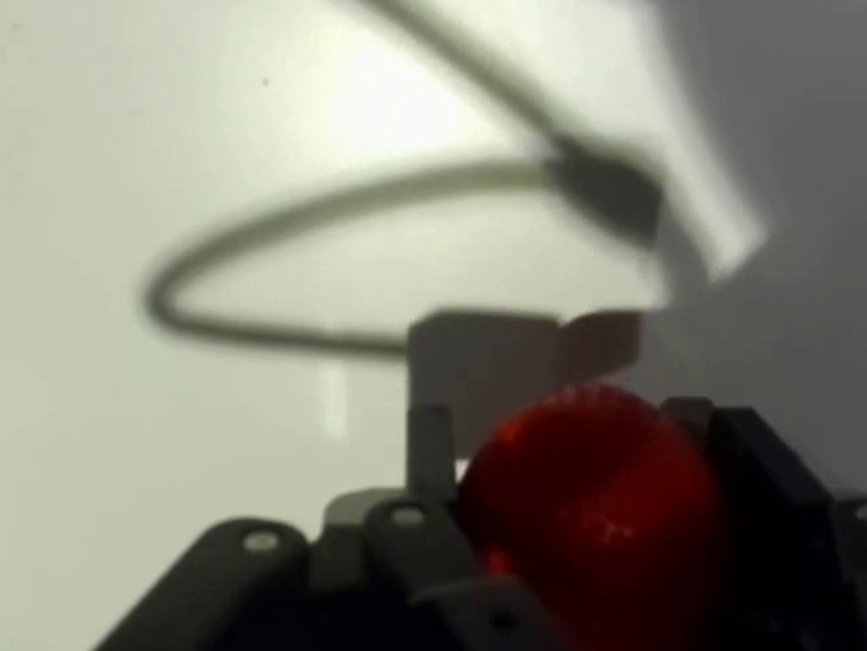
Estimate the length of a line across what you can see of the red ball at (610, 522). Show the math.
Real size ≈ 4.2 cm
Endpoints: (504, 425), (710, 613)
Size in pixels = √((710 - 504)² + (613 - 425)²) = 279 px
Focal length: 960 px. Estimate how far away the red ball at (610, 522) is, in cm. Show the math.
Distance = focal length · real size / size in pixels = 960 · 4.2 / 279 = 14.5 cm
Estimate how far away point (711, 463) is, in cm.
15.7
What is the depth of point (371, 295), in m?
0.18
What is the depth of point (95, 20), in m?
0.18
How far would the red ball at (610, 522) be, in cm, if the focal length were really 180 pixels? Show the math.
Distance = focal length · real size / size in pixels = 180 · 4.2 / 279 = 2.7 cm
